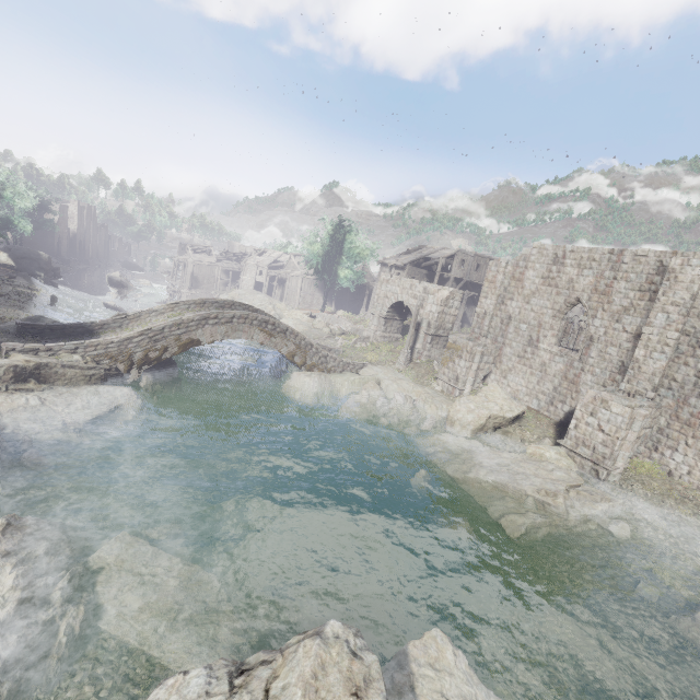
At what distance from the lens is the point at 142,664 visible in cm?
698

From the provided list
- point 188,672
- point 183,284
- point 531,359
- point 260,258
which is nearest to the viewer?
point 188,672

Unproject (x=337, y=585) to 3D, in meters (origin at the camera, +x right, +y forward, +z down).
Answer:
(-0.35, 9.80, 6.60)

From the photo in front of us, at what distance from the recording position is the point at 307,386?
2214 centimetres

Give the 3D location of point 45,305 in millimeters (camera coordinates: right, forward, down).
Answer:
(-26137, 30031, -3801)

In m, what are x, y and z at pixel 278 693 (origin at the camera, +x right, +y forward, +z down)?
(-0.89, 4.32, 4.25)

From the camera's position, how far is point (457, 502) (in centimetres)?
1397

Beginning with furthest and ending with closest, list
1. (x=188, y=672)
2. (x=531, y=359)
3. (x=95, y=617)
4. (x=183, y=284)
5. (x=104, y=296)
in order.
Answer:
(x=183, y=284), (x=104, y=296), (x=531, y=359), (x=95, y=617), (x=188, y=672)

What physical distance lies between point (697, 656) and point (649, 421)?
31.3 ft

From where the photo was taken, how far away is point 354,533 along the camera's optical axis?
38.9 ft

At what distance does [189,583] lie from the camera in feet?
28.4

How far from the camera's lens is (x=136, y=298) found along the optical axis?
157ft

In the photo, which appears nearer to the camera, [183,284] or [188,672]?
[188,672]

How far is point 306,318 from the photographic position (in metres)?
39.9

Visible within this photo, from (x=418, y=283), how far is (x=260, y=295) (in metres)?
29.0

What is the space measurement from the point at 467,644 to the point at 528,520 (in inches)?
212

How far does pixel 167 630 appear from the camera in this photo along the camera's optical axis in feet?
24.9

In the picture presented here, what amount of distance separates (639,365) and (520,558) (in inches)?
452

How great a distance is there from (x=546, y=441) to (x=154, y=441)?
18511 mm

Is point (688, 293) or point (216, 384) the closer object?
point (688, 293)

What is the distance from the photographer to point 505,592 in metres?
10.3

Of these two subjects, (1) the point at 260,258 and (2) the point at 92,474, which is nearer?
(2) the point at 92,474

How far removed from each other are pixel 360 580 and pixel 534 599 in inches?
200
